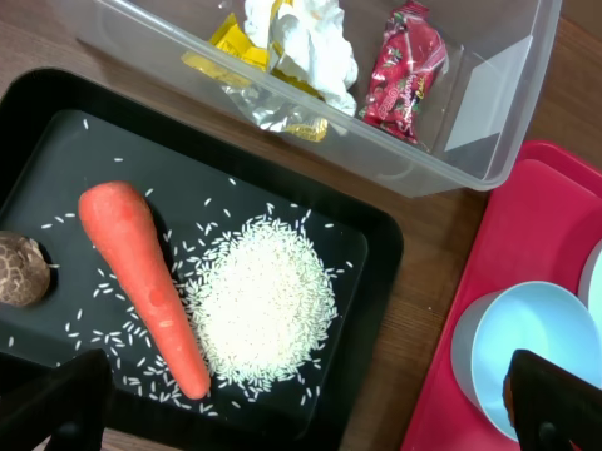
**In the horizontal range covered by the white tissue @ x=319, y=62 and the carrot, is the carrot at the right or left end?**
Left.

**Hit the carrot from its right side, as seen in the image: would it move toward the picture's middle?**
No.

**As a shutter curtain closes across the frame starting from the left, which is hidden last, the red wrapper or the white tissue?**
The red wrapper.

**If the picture stays fixed, which way must the frame move to put the bowl @ x=531, y=317 in the centre, left or right?**
Right.

**Pushed sideways the short way to the frame's border, which border does the bowl @ x=531, y=317 hit, left or right?**
Right.

